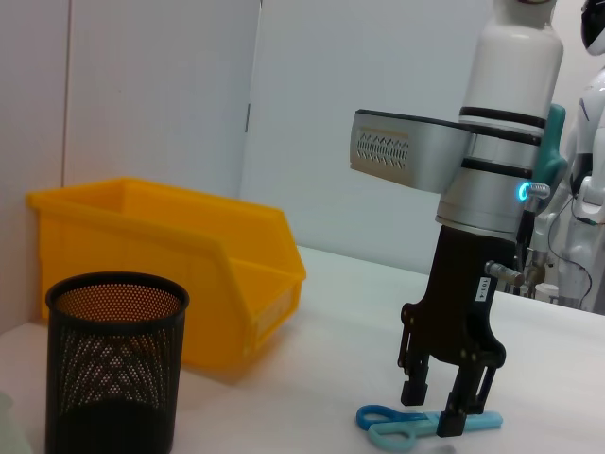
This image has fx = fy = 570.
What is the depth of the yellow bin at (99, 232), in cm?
51.6
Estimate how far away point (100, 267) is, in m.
0.490
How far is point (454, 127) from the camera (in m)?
0.347
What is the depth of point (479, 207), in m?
0.355
